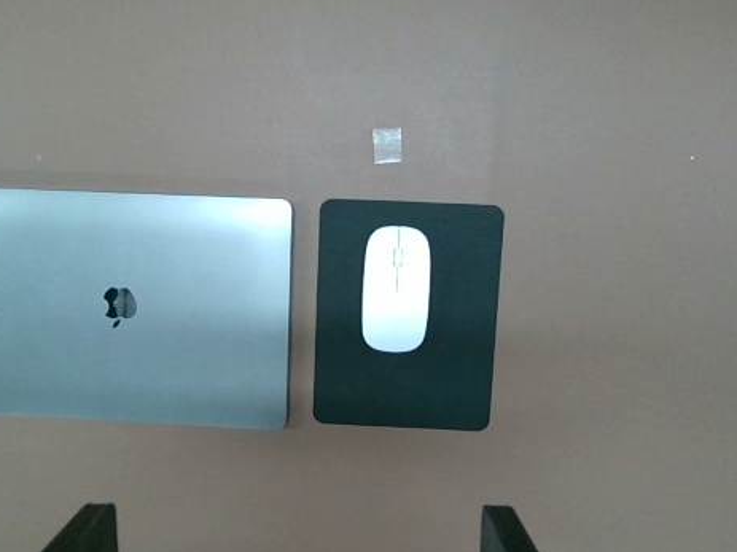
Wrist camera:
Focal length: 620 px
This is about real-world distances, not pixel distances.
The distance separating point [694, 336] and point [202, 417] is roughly 45.4cm.
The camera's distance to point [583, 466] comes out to 57.9cm.
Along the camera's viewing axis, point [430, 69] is 54.1cm out.
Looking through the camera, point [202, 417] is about 56.1cm away.
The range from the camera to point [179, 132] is 54.4cm.
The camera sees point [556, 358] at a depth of 56.8cm.
